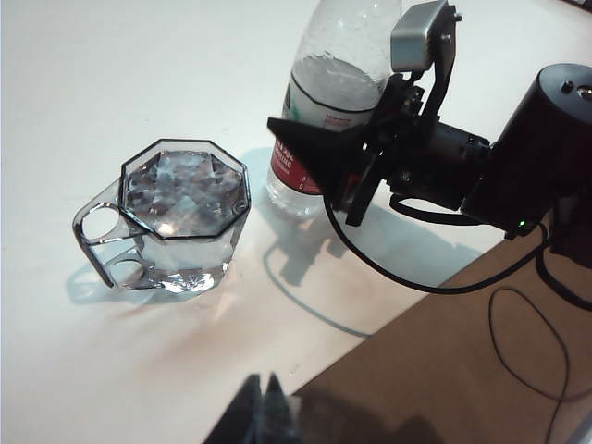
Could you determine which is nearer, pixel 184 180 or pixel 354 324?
pixel 184 180

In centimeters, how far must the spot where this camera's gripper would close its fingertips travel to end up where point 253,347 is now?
23.3

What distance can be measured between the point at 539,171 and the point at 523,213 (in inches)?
1.38

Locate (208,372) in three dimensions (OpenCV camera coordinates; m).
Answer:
(-0.068, 0.107, 0.303)

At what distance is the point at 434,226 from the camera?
0.42m

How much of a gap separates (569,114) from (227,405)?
0.28 m

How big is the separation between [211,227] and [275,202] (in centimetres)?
13.5

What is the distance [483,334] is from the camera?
372 millimetres

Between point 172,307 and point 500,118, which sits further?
point 500,118

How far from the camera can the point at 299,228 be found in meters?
0.38

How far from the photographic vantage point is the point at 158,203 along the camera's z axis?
0.26 metres

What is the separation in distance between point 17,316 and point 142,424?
0.12 metres

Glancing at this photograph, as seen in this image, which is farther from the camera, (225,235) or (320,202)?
(320,202)

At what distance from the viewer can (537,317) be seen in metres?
0.40

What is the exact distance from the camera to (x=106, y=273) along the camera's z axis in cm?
28.2

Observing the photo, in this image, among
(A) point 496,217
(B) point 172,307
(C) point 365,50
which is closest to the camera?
(C) point 365,50

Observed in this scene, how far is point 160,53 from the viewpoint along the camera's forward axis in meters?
0.47

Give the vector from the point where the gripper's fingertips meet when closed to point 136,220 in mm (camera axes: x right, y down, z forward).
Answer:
(-88, -39, 150)

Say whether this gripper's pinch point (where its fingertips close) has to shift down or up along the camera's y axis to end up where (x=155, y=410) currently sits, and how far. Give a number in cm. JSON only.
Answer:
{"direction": "down", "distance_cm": 8.7}

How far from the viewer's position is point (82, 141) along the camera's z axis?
0.38m

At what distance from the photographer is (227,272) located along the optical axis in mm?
345

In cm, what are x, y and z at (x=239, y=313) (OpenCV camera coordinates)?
(-5.1, 7.1, 33.0)

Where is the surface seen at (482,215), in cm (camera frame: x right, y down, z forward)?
(12.8, -0.5, 30.2)

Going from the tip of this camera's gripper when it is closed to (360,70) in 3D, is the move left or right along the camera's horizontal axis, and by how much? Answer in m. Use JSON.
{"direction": "right", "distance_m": 0.046}

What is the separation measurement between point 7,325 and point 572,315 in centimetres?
47.7

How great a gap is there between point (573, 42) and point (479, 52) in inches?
8.78

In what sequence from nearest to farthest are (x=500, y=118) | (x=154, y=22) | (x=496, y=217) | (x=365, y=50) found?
(x=365, y=50) → (x=496, y=217) → (x=154, y=22) → (x=500, y=118)
